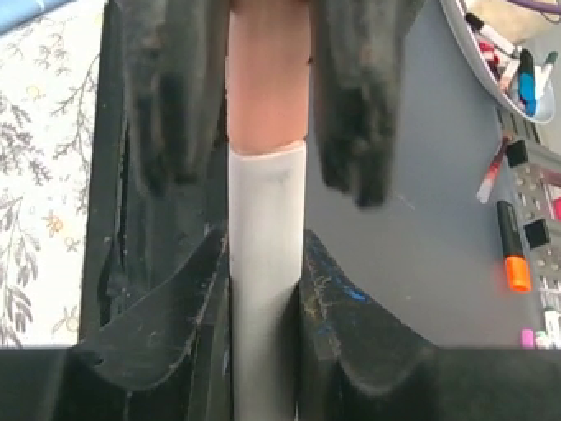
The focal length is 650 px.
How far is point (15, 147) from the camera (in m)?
0.416
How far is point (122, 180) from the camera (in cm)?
45.6
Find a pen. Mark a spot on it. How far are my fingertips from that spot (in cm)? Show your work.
Where the fingertips would meet: pixel (264, 237), depth ~ 14.9 cm
Pen: pixel (519, 275), depth ~ 68.4 cm
Ahead = object depth - fingertip depth = 68.4 - 14.9 = 53.5 cm
Right of the fingertips ~ 26.6 cm
Down from the fingertips ~ 10.6 cm
Straight-line distance = sqrt(ahead**2 + right**2 + down**2) = sqrt(53.5**2 + 26.6**2 + 10.6**2) = 60.7 cm
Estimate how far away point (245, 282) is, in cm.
10.8
